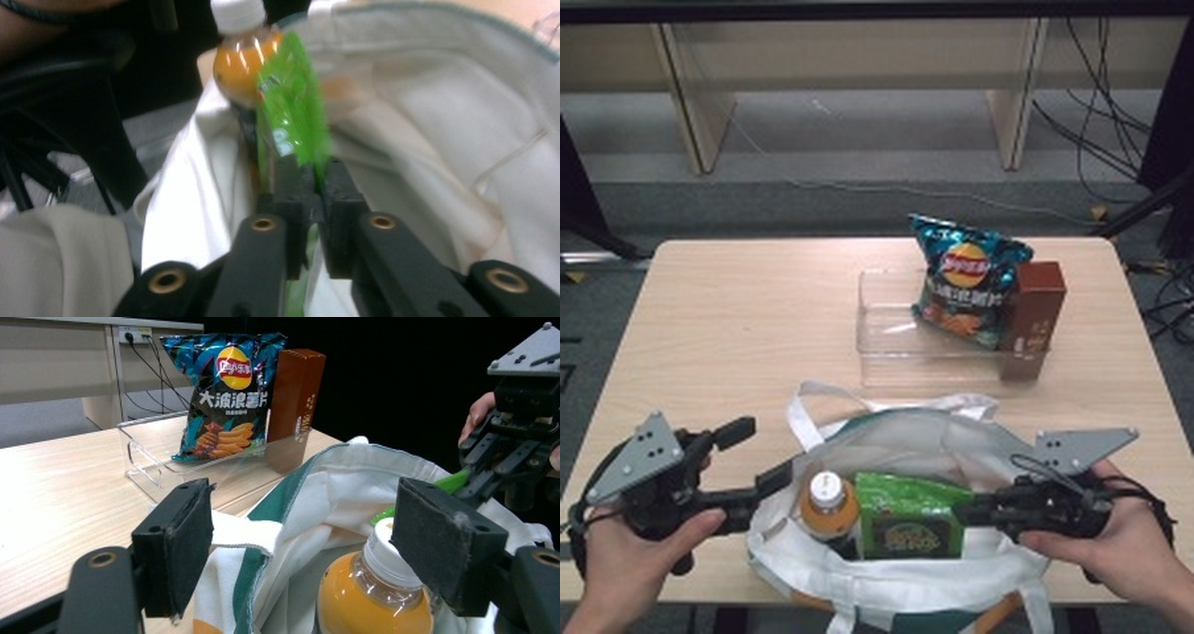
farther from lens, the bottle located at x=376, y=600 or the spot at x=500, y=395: spot at x=500, y=395
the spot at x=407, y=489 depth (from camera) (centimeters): 9.0
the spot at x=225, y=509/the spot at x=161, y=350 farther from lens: spot at x=161, y=350
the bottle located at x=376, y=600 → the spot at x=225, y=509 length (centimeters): 27.4
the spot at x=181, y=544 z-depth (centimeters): 7.2
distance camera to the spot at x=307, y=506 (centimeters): 29.2
